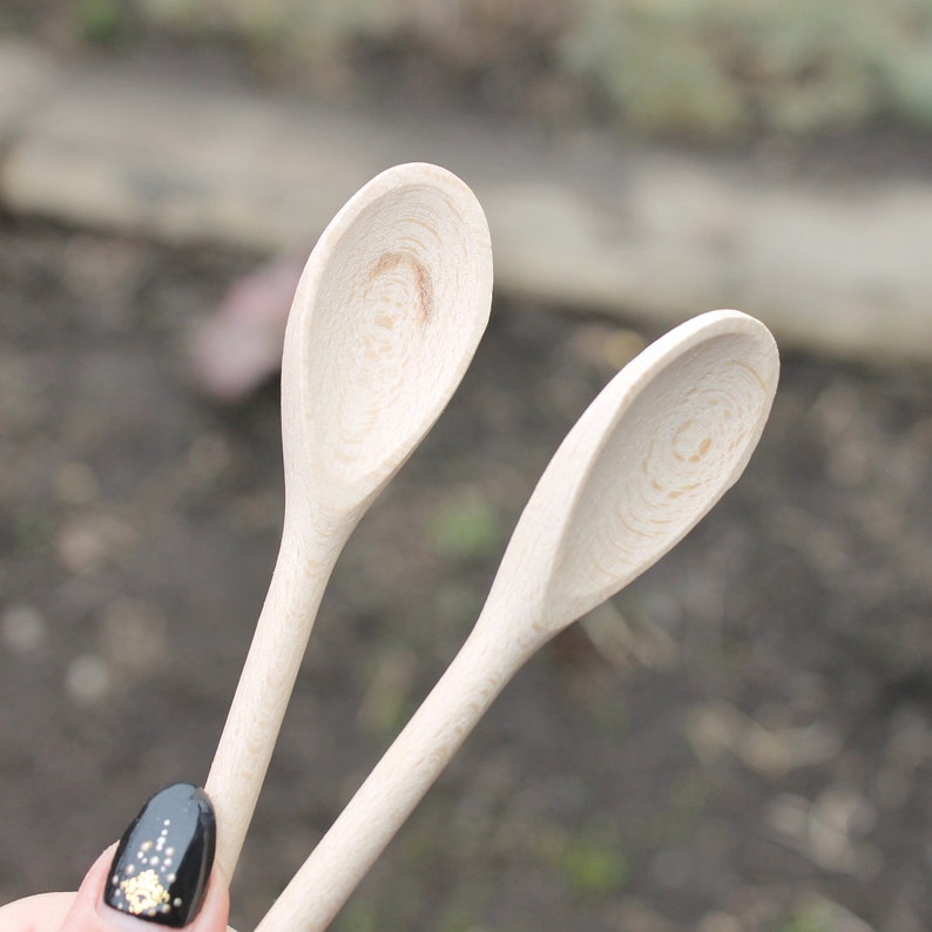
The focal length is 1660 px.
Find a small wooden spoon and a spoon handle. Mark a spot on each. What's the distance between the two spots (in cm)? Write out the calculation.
Small wooden spoon: at (352, 423), depth ≈ 21.7 cm
Spoon handle: at (268, 683), depth ≈ 21.1 cm
Offset in the image plane ≈ 3.5 cm
Depth offset = 21.7 − 21.1 = 0.6 cm
Straight-line distance = √(offset in the image plane² + depth offset²) = √(3.5² + 0.6²) = 3.6 cm
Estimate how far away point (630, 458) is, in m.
0.211
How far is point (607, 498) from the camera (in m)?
0.212
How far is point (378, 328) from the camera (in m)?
0.219
